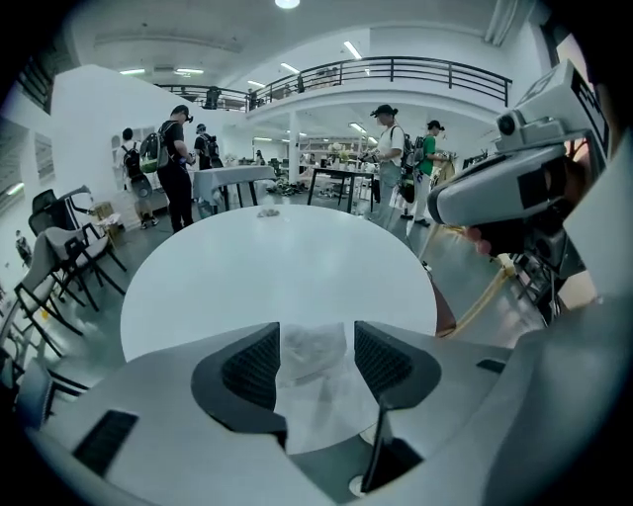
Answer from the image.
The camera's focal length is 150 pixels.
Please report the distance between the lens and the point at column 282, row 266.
0.224 meters
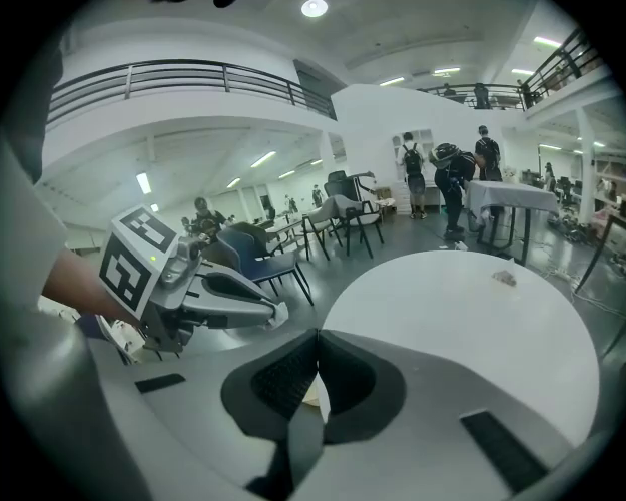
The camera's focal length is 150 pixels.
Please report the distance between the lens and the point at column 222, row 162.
3.682 meters
